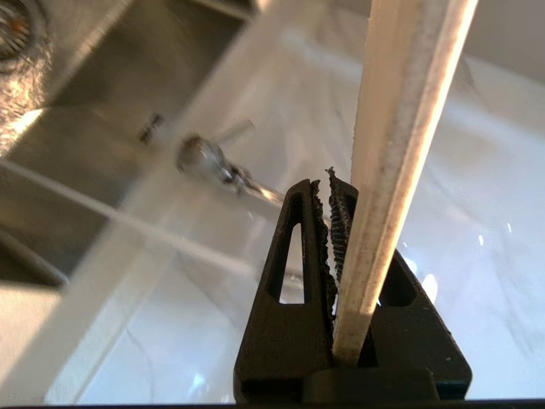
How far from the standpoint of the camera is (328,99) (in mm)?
746

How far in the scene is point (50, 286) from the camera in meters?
0.489

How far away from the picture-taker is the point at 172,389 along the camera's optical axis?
1.839 ft

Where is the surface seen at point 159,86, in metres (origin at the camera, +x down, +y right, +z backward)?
(-0.190, -0.180, -0.596)

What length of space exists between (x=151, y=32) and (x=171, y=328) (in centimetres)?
48.9

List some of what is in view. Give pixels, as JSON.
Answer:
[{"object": "board", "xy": [403, 141]}]

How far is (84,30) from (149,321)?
479 millimetres

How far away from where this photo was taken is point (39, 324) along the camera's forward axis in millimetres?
481

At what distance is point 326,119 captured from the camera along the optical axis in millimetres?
731

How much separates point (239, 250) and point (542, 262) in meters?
0.537

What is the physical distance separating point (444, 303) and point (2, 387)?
0.650m

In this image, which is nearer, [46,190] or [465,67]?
[46,190]

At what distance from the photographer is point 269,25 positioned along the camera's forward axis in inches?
26.73

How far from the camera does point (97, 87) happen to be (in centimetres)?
59.1

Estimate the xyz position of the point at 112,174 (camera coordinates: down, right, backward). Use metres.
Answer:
(-0.044, -0.237, -0.554)

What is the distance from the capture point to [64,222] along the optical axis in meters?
0.530
